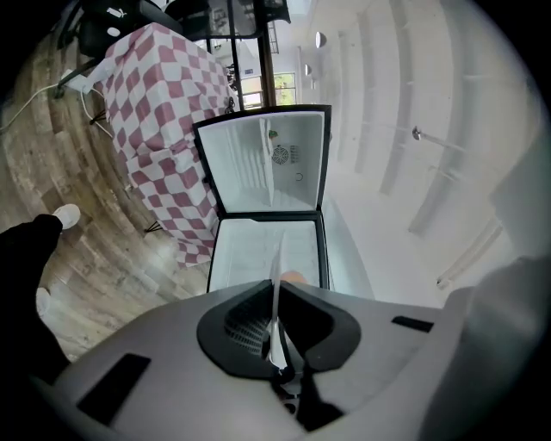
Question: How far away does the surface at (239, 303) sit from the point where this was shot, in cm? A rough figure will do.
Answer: 7 cm.

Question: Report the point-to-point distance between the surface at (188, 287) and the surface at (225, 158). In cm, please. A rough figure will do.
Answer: 137 cm.

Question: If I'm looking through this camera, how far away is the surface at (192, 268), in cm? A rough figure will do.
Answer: 124 cm.

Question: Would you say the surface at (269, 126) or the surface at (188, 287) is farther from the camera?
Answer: The surface at (188, 287).

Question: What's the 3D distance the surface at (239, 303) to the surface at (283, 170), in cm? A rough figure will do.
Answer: 65 cm.

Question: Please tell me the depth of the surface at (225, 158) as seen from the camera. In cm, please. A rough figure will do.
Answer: 54 cm.

